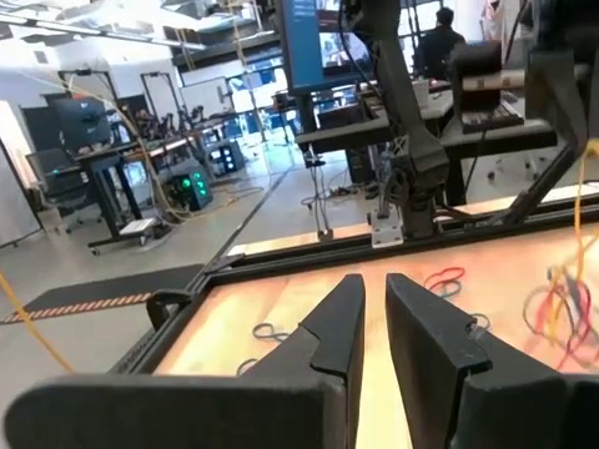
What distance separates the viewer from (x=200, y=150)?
5.082 m

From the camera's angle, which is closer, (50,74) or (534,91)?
(534,91)

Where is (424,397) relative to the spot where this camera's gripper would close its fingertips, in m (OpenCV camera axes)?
(0.003, 0.012, -0.036)

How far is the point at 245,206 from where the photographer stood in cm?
452.9

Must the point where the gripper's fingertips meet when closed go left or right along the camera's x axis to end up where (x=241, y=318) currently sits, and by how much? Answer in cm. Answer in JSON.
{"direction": "left", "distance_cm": 10.0}

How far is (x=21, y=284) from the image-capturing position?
12.540ft

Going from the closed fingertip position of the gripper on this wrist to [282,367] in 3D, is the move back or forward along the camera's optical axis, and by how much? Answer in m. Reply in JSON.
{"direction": "back", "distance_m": 0.048}

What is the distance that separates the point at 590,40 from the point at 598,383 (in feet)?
1.117

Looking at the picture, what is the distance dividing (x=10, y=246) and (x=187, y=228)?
7.994 ft

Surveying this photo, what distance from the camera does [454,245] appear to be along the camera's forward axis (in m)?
0.614

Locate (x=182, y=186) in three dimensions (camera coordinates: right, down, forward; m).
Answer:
(-1.328, -0.439, 4.811)

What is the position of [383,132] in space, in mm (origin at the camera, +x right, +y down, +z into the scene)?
(242, -261, 1137)

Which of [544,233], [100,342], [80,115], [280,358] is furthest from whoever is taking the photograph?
[80,115]

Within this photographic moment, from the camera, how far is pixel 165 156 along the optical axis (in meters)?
4.844

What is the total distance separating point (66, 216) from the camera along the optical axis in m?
5.025

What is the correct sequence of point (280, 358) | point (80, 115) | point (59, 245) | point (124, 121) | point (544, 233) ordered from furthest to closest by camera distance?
point (59, 245) > point (124, 121) > point (80, 115) > point (544, 233) > point (280, 358)

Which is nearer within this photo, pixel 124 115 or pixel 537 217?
pixel 537 217

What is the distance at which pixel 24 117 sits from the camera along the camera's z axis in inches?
178.66

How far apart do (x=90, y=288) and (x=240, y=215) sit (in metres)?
1.520

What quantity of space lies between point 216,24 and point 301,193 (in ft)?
8.154

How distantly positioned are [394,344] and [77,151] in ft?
15.222

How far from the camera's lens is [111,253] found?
4.076 metres

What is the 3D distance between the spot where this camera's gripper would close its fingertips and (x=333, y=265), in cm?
55.3

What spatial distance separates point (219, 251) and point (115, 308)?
34.33 inches

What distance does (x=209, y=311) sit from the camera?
62.3cm

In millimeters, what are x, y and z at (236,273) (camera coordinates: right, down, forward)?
(-104, 83, 695)

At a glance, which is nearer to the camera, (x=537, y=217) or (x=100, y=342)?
(x=537, y=217)
